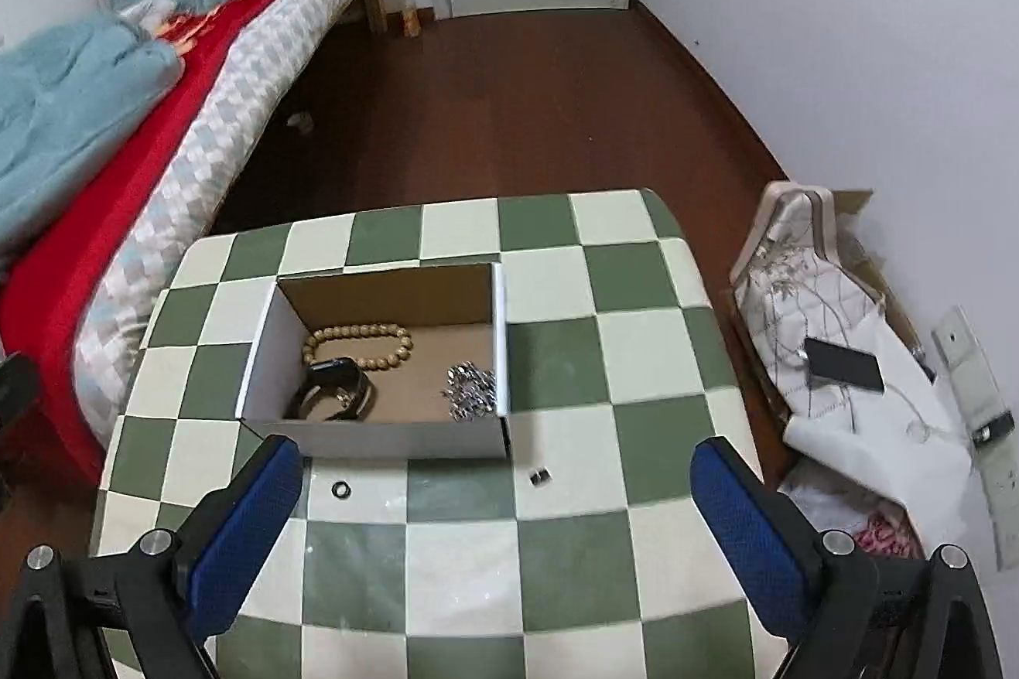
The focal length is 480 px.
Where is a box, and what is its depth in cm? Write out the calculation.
Location: (453, 308)
Endpoints: (368, 272), (374, 459)
Apparent size = √((374 − 368)² + (459 − 272)²) = 187 px
Physical size ≈ 13.9 cm
Depth = focal length × physical size ÷ apparent size = 480 × 13.9 ÷ 187 = 35.7 cm
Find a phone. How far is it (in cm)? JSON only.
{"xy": [839, 364], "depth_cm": 59.1}
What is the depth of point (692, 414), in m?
0.336
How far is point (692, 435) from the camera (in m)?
0.327
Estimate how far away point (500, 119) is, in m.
1.397
